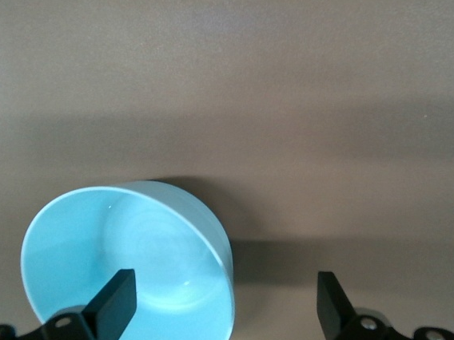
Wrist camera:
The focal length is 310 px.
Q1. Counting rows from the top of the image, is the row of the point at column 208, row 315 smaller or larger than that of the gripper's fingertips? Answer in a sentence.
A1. The row number is larger for the point at column 208, row 315.

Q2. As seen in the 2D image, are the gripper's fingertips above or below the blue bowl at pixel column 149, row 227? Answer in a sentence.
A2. The gripper's fingertips appear below the blue bowl at pixel column 149, row 227 in the 2D image.

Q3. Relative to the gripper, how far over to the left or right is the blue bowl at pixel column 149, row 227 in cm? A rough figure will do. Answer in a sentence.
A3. Laterally, the blue bowl lies away from the gripper tips by 5 centimeters to the left.

